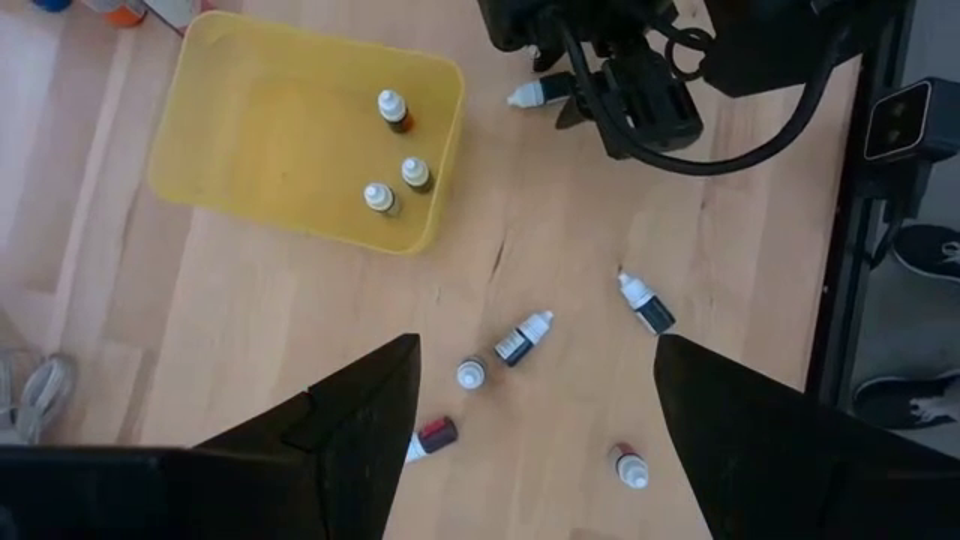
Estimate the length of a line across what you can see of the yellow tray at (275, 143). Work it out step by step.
True span ≈ 14.0 cm
Edges: (287, 226), (331, 38)
Apparent span = sqrt((331 - 287)^2 + (226 - 38)^2) = 193 px
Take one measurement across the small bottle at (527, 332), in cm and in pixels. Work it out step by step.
True span ≈ 4.8 cm
Edges: (501, 359), (549, 311)
Apparent span = sqrt((549 - 501)^2 + (359 - 311)^2) = 68 px
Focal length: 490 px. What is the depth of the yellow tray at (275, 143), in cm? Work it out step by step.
Distance from the camera = focal length * true span / apparent span = 490 * 14.0 / 193 = 35.5 cm
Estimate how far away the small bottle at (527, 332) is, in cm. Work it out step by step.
Distance from the camera = focal length * true span / apparent span = 490 * 4.8 / 68 = 34.6 cm
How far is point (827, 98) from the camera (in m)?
0.357
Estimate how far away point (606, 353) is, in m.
0.352
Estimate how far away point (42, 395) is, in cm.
35.4
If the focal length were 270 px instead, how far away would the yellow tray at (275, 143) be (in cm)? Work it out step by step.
Distance from the camera = focal length * true span / apparent span = 270 * 14.0 / 193 = 19.6 cm
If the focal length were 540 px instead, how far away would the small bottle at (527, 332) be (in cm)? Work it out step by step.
Distance from the camera = focal length * true span / apparent span = 540 * 4.8 / 68 = 38.1 cm
